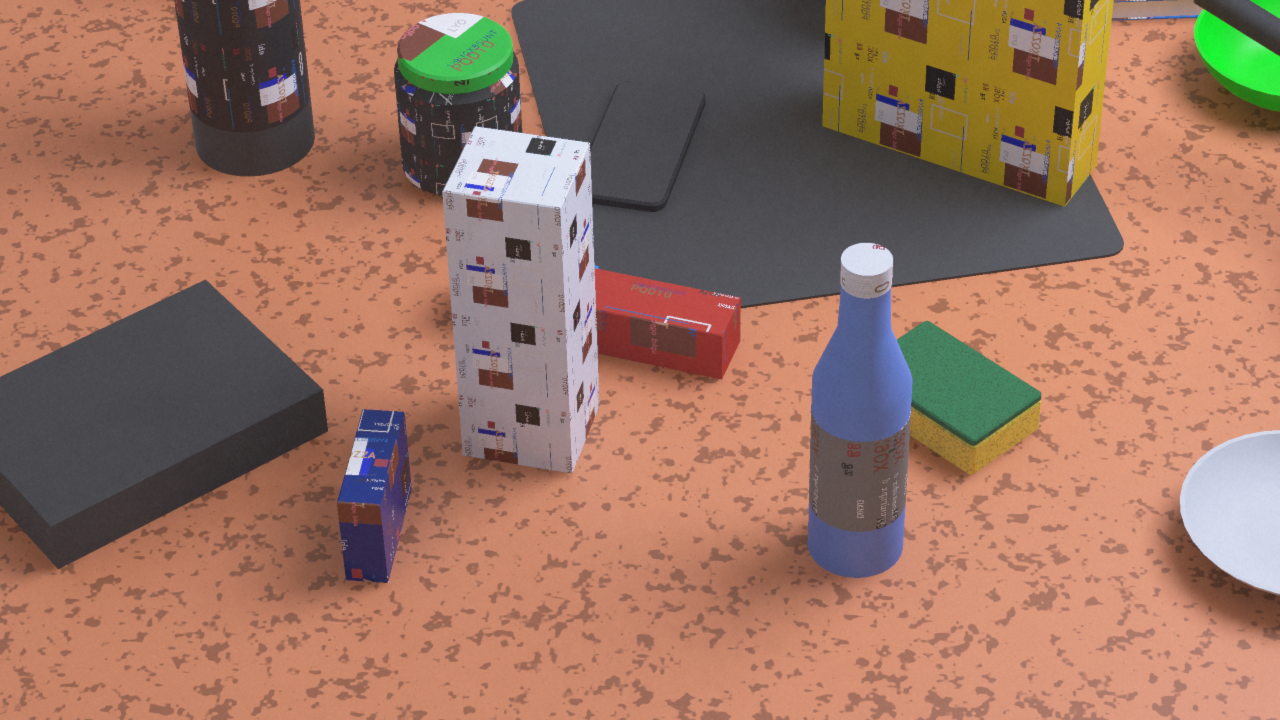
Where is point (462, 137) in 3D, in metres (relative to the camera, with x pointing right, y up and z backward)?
(-0.125, 0.157, -2.115)

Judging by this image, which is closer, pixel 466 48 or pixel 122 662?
pixel 122 662

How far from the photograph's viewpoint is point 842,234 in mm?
2116

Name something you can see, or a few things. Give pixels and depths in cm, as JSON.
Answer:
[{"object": "box", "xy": [146, 420], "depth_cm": 192.8}, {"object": "sponge", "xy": [965, 399], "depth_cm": 193.9}]

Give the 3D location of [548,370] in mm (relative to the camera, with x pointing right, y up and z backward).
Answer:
(-57, -7, -1885)

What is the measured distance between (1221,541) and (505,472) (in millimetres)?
457

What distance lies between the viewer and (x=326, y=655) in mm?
1823

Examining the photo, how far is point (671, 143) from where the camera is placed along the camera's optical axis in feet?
7.172

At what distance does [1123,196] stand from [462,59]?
48.1 centimetres

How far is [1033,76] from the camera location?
207.9cm

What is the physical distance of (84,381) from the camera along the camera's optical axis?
1958mm

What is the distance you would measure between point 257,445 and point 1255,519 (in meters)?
0.638

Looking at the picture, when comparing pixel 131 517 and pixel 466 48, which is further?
pixel 466 48

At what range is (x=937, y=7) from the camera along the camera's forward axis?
6.849 ft

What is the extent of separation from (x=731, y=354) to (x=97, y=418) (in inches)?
16.58

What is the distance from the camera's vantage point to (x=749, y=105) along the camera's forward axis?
87.91 inches

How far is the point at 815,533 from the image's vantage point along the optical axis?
1.861 m
